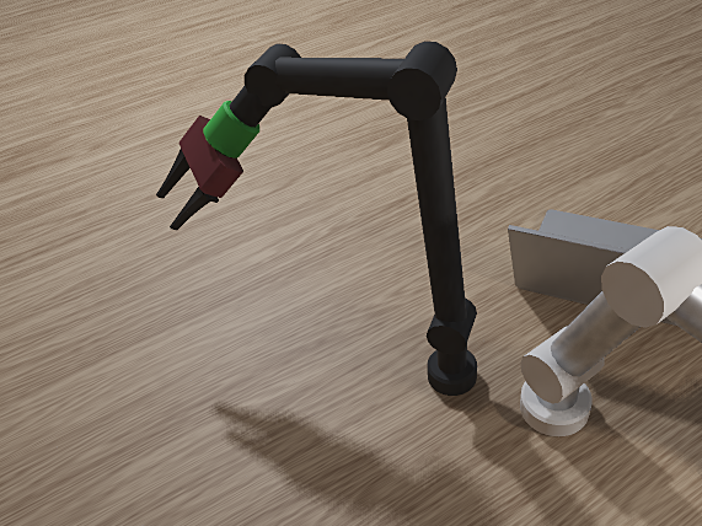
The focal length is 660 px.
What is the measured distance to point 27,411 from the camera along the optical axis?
1034 millimetres

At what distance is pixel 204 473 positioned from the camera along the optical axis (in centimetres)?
91.3

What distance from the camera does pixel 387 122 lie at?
5.145 ft

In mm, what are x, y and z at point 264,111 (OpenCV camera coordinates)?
(-110, -196, 882)

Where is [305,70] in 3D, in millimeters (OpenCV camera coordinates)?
(-52, -223, 793)

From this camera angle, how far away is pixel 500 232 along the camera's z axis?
1.227 meters

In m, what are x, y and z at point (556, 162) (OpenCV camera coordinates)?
(0.428, -0.209, 1.377)

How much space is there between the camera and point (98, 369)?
1082 millimetres

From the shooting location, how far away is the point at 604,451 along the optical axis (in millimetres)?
864

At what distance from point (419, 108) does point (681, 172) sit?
86.7 centimetres

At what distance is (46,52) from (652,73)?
170.3 cm

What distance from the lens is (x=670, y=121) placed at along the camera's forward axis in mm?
1451

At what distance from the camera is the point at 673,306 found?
0.617 m

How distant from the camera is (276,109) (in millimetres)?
1665

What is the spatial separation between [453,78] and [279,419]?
21.42 inches
